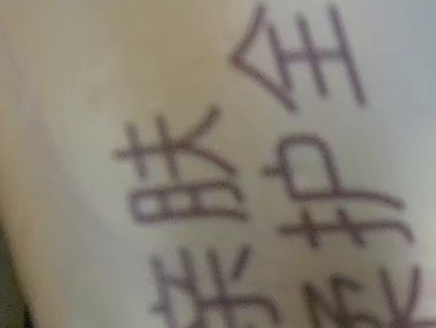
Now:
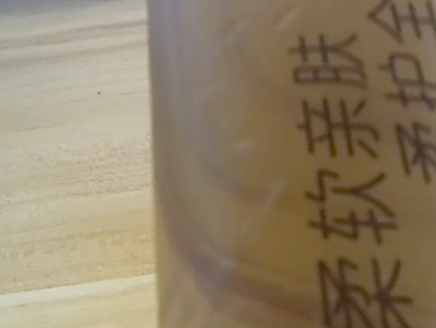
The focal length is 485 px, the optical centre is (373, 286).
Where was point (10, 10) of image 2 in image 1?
out of view
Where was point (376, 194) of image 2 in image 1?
moved
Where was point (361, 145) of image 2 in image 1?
moved
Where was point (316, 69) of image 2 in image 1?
moved
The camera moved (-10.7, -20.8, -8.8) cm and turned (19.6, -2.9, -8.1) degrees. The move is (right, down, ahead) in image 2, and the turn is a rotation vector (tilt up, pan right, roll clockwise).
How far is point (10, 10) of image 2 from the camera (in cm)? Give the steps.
Match in image 1: out of view, so can't triangulate
Depth: about 20.9 cm
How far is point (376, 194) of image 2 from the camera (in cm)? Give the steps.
Match in image 1: it moved, so can't triangulate
Depth: about 6.9 cm
